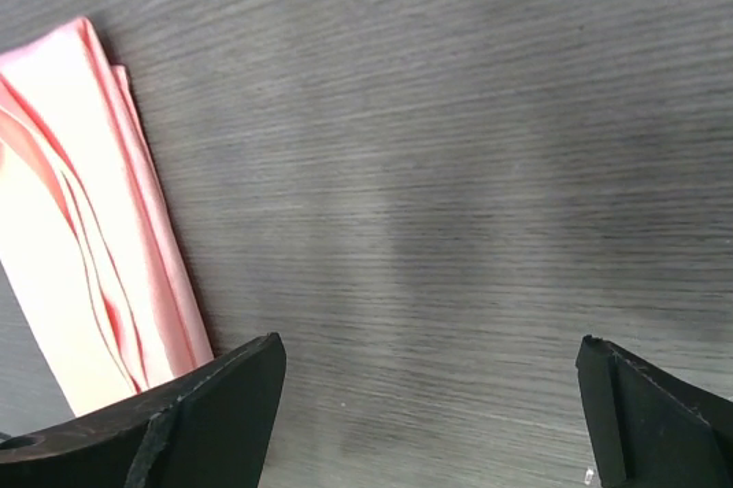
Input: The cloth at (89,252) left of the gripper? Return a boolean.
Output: true
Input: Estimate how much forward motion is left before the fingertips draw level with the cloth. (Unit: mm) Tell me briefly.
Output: Around 114 mm forward.
